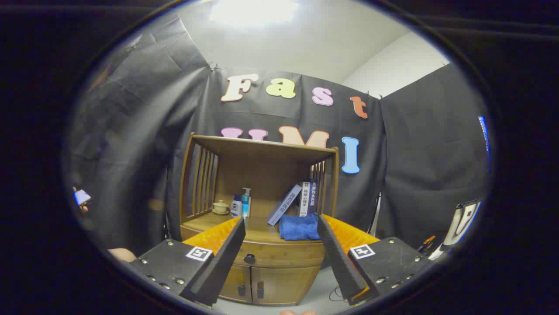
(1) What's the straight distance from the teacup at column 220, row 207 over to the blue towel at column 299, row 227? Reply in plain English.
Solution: Around 17.1 inches, point to point.
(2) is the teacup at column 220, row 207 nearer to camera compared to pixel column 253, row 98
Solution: yes
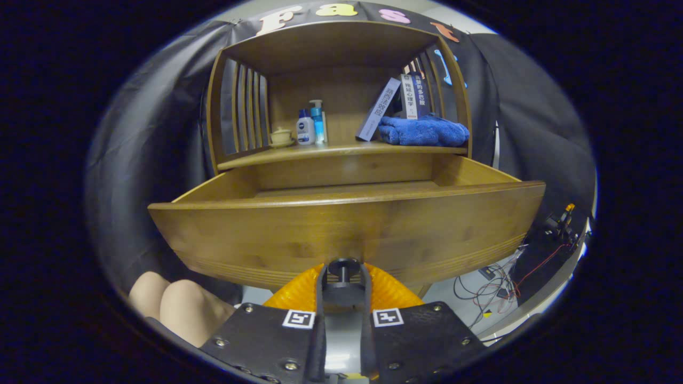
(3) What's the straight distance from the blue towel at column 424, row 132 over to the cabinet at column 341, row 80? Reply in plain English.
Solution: Around 18.7 inches, point to point.
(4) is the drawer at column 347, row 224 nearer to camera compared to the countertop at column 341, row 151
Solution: yes
